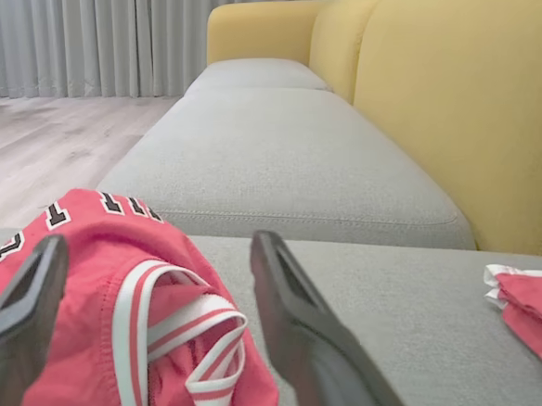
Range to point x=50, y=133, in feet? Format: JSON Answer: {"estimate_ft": 7.9}
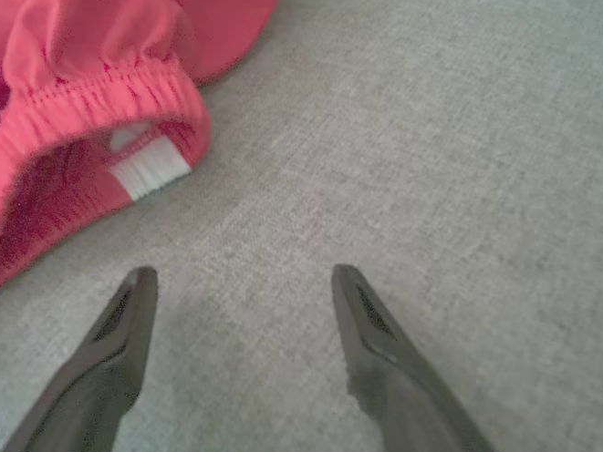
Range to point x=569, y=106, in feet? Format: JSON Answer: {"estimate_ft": 0.5}
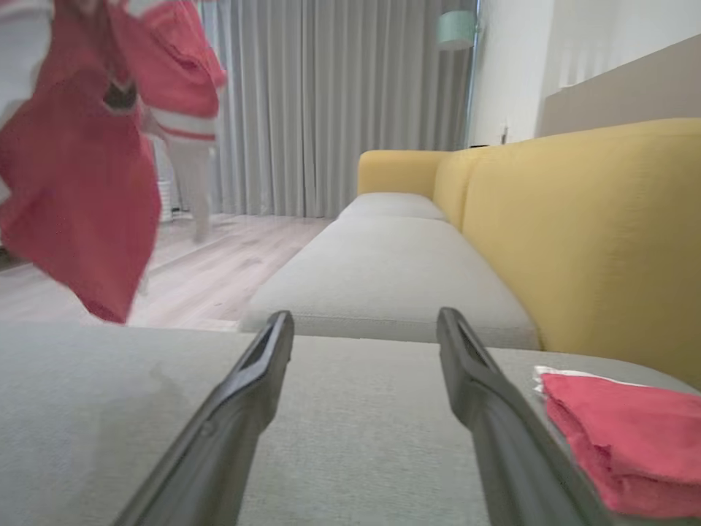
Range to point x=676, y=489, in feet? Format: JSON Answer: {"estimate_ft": 0.7}
